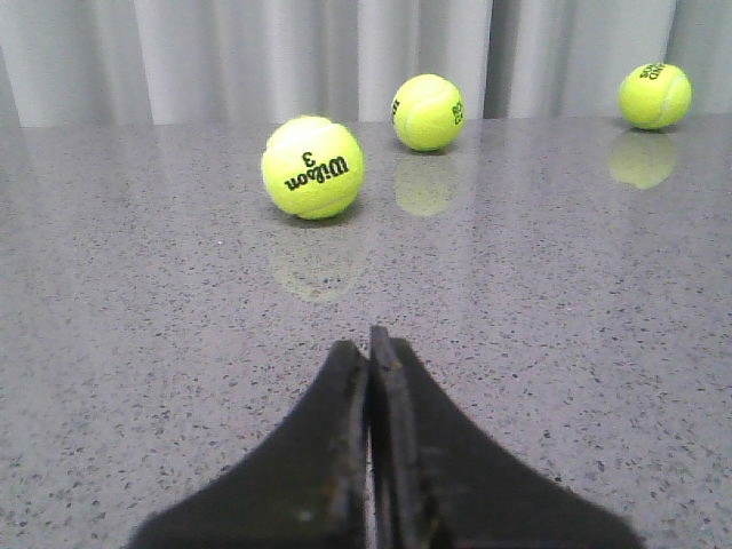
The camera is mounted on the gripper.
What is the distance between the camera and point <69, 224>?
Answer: 39.3 cm.
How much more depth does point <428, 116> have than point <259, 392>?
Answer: 26.7 cm.
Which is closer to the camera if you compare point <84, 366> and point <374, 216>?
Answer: Point <84, 366>.
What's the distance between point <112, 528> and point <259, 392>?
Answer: 7.1 cm.
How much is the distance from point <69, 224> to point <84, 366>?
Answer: 18.0 cm.
